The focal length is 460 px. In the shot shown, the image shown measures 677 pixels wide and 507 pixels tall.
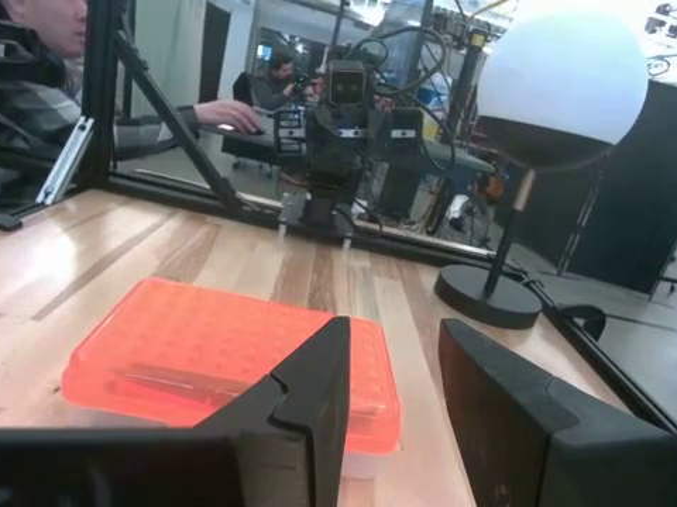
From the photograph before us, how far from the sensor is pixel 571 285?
367.3 cm

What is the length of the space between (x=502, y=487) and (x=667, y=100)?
4.29 metres

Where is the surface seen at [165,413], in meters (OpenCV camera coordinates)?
(-0.101, 0.094, 0.272)

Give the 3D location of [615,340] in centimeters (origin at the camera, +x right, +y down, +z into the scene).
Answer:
(181.1, 56.7, 292.7)

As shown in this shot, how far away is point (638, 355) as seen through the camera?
2.80 meters

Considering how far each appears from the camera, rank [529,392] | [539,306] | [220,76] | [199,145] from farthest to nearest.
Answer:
1. [220,76]
2. [199,145]
3. [539,306]
4. [529,392]

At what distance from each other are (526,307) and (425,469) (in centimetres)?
35.5

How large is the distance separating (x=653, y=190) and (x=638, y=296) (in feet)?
3.02

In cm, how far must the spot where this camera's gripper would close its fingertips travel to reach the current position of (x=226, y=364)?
20.6

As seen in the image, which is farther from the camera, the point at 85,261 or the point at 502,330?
the point at 502,330

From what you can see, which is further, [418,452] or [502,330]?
[502,330]

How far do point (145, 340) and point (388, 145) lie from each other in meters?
0.40

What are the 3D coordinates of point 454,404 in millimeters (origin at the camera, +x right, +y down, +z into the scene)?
(24, 31, 93)

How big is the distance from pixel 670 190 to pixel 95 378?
4292mm

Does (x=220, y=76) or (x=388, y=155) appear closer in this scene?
(x=388, y=155)

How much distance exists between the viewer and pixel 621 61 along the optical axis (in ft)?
1.65

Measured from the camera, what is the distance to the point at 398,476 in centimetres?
32.1

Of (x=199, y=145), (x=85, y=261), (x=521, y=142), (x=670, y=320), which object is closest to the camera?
(x=85, y=261)

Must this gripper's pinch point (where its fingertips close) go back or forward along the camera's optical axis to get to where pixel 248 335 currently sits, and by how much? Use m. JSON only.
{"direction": "forward", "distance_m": 0.215}

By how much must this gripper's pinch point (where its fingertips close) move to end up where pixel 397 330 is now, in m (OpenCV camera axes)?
(0.054, 0.069, 0.417)

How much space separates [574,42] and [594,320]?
0.38 metres

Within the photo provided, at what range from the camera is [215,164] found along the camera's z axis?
732mm

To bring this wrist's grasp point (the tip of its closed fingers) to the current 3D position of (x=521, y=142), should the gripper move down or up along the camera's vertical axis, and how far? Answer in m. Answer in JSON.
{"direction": "up", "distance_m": 0.156}

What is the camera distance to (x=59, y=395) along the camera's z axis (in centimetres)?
31.8

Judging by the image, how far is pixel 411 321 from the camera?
55.4 centimetres

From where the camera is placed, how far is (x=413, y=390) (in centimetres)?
42.2

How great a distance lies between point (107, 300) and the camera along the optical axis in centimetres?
44.3
